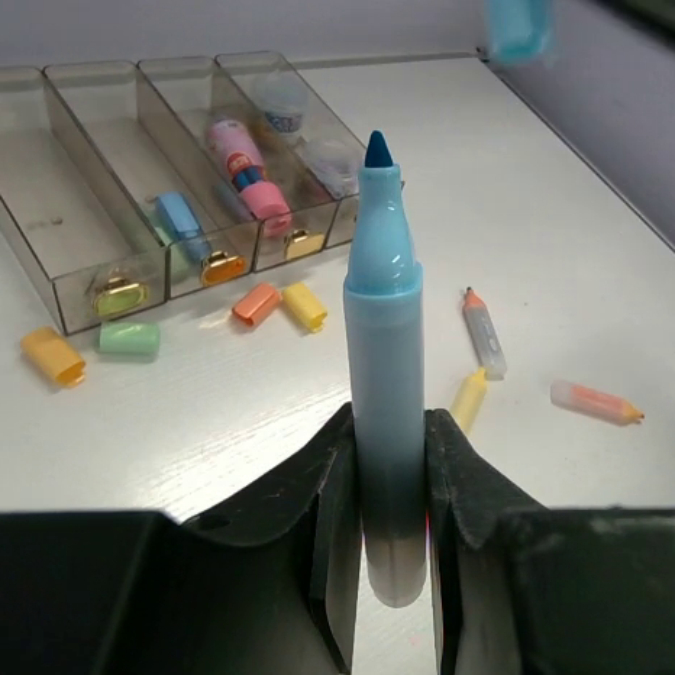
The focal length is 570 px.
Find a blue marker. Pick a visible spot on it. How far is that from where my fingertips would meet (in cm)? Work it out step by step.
Where the fingertips would meet: pixel (396, 418), depth: about 14.9 cm
Blue marker: pixel (383, 286), depth: about 9.3 cm
Ahead = object depth - fingertip depth = 9.3 - 14.9 = -5.6 cm
Right of the fingertips: about 0.0 cm
Down from the fingertips: about -2.8 cm
Straight-line distance = sqrt(ahead^2 + right^2 + down^2) = sqrt((-5.6)^2 + 0.0^2 + (-2.8)^2) = 6.3 cm
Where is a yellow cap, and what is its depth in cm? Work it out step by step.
Position in the image: (45, 348)
Edge pixels: (32, 334), (80, 382)
Span in the image = sqrt((80 - 32)^2 + (382 - 334)^2) = 68 px
Physical span: about 4.5 cm
Depth = focal length * physical span / span in the image = 570 * 4.5 / 68 = 37.7 cm
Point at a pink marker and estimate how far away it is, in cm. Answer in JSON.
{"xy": [232, 145], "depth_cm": 52.7}
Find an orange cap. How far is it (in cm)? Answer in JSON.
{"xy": [264, 297], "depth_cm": 47.6}
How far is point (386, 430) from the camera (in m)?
0.106
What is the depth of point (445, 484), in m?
0.091
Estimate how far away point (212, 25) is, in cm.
63.8
